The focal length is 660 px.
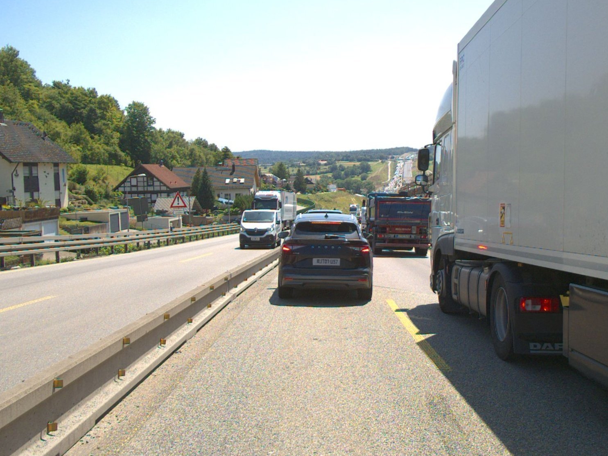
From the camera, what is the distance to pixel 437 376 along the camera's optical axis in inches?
255

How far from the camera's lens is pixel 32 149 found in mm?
78713

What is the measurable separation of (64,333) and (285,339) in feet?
10.0

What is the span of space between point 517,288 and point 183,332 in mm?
4016

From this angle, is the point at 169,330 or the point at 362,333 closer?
the point at 169,330

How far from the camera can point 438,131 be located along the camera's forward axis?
11.8 m

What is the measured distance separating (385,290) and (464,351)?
6732mm

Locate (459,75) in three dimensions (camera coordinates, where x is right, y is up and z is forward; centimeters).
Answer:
(232, 217, 974)

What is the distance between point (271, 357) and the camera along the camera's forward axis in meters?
7.26

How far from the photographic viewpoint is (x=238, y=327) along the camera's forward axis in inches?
368

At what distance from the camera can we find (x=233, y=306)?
37.9 feet

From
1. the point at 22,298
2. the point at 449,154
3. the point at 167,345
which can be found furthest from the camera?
the point at 22,298

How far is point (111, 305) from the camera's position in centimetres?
1174

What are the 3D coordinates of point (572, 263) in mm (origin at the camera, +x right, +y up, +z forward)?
(2191, -279, 5319)

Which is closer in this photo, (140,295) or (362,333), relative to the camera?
(362,333)

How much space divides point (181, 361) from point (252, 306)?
15.2 ft

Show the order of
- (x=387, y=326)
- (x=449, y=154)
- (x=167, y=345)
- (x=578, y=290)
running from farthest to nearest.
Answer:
(x=449, y=154) → (x=387, y=326) → (x=167, y=345) → (x=578, y=290)

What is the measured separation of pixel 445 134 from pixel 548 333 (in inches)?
214

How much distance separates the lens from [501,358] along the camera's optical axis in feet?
24.2

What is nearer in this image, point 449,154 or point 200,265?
point 449,154

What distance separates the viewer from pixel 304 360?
23.5 ft

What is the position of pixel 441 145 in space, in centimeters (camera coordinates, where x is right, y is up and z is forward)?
(250, 143, 1190)

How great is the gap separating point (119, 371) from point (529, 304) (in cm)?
394
